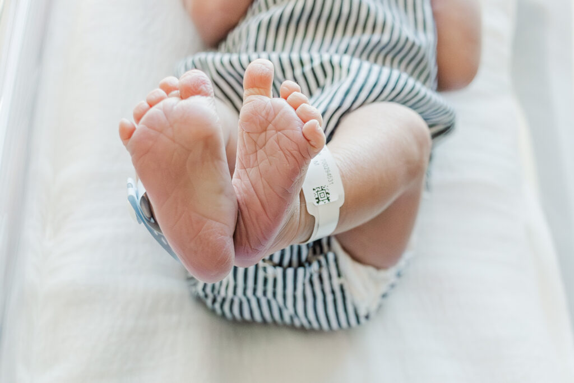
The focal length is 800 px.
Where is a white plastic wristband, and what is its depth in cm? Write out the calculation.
Pixel: (324, 194)
Opposite edges: (324, 236), (325, 147)
Size in pixels = √((325 − 324)² + (236 − 147)²) = 89 px
True size ≈ 3.6 cm
Depth = focal length × true size ÷ size in pixels = 800 × 3.6 ÷ 89 = 32.4 cm
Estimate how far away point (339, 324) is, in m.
0.40
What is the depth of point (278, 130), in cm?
28.7
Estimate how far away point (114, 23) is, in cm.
40.9
